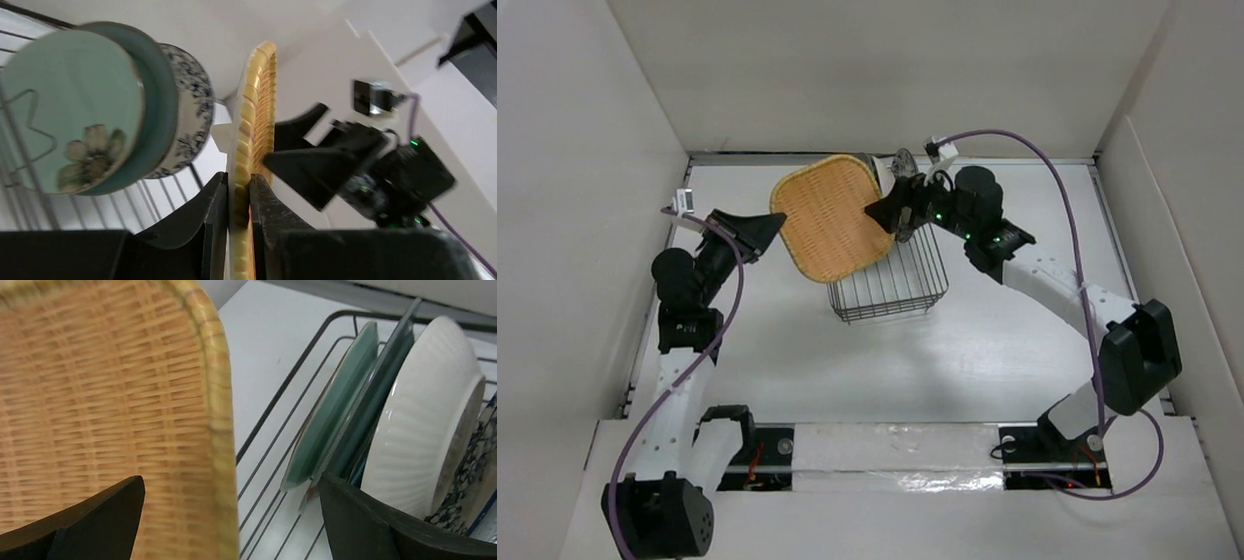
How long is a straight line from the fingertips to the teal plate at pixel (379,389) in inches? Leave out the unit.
5.5

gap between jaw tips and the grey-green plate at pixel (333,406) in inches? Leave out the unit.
5.8

